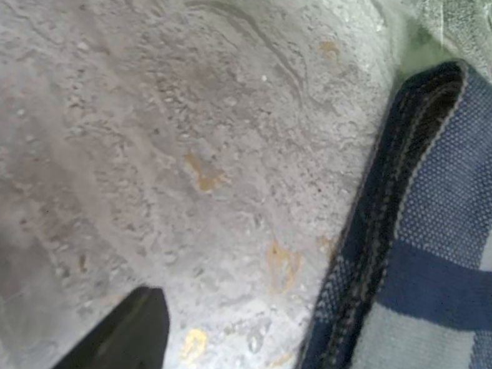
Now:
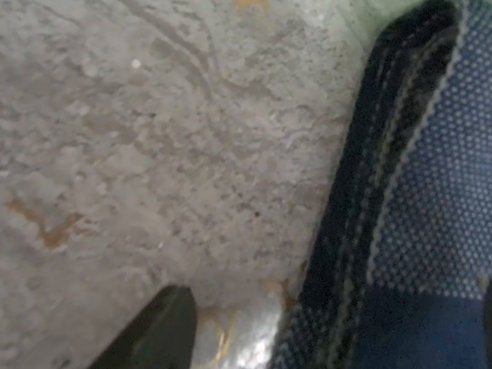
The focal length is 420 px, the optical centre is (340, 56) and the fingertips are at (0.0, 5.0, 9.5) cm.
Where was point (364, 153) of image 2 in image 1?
[387, 159]
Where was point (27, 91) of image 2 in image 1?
[204, 85]
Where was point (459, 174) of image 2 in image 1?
[450, 175]
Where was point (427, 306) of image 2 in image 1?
[426, 259]
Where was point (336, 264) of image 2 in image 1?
[367, 231]
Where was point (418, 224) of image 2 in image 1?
[425, 204]
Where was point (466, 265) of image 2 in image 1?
[449, 238]
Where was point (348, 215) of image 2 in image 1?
[375, 199]
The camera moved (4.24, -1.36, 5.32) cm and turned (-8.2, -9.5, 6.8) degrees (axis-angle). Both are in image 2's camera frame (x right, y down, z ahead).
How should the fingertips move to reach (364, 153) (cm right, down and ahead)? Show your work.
In image 1: (387, 159)
Lens distortion: small
With the camera's turn undone = (387, 159) rotated by (8.2, 9.5, -6.8) degrees = (466, 89)
Shift in x = 466 - 364 = 102 px
Pixels from centre = 466 - 340 = 126 px
Depth = (focal length * move right - pixels from centre * move ahead) / shift = (420 * 4.24 - 126 * 5.32) / 102 = (1780.8 - 670.32) / 102 = 1110.48 / 102 = 10.9 cm
Right of the camera = (x - centre x) * depth / focal length = (364 - 340) * 10.9 / 420 = 0.6 cm
Down from the camera = (y - centre y) * depth / focal length = (153 - 56) * 10.9 / 420 = 2.5 cm
Offset = (right, down, depth) - fingertips = (0.6, 2.5, 10.9) - (0.0, 5.0, 9.5) = (0.6, -2.5, 1.4) cm
If I closed now, would that point be between the fingertips? no
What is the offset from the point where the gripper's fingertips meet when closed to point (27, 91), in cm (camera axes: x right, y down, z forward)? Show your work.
In image 1: (204, 85)
Lens distortion: small
With the camera's turn undone = (204, 85) rotated by (8.2, 9.5, -6.8) degrees = (278, 36)
Shift in x = 278 - 27 = 251 px
Pixels from centre = 278 - 340 = -62 px
Depth = (focal length * move right - pixels from centre * move ahead) / shift = (420 * 4.24 - (-62) * 5.32) / 251 = (1780.8 - (-329.84)) / 251 = 2110.64 / 251 = 8.4 cm
Right of the camera = (x - centre x) * depth / focal length = (27 - 340) * 8.4 / 420 = -6.3 cm
Down from the camera = (y - centre y) * depth / focal length = (91 - 56) * 8.4 / 420 = 0.7 cm
Offset = (right, down, depth) - fingertips = (-6.3, 0.7, 8.4) - (0.0, 5.0, 9.5) = (-6.3, -4.3, -1.1) cm
If I closed now, would that point be between the fingertips? no
